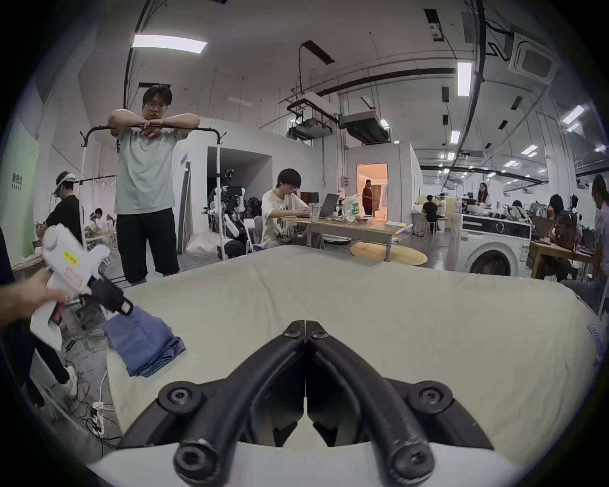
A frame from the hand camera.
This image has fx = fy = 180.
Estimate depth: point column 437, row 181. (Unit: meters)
That's 5.605 meters.

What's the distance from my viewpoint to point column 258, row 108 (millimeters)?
Roughly 4723 millimeters.

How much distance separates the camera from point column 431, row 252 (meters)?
Estimated at 3.239 meters.

